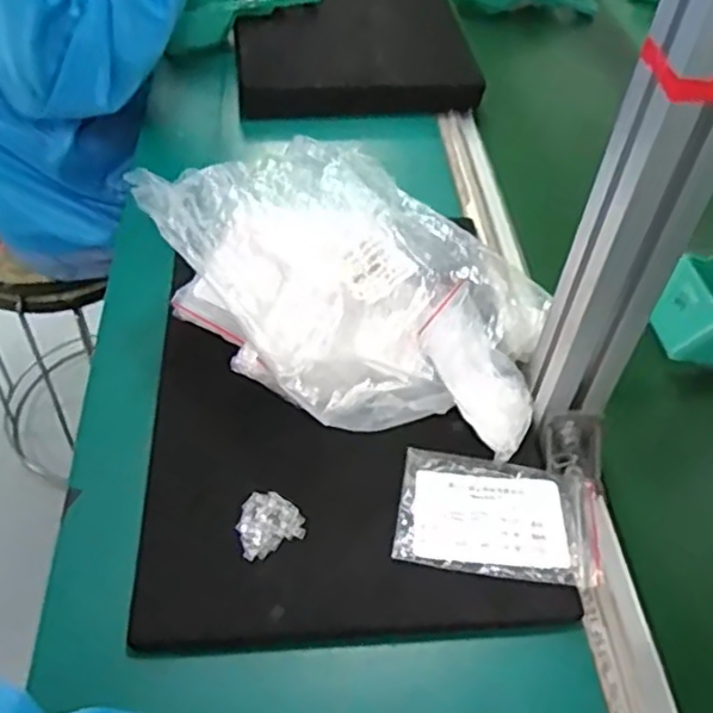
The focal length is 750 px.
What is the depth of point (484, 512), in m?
0.45
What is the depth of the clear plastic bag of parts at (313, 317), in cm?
53.7
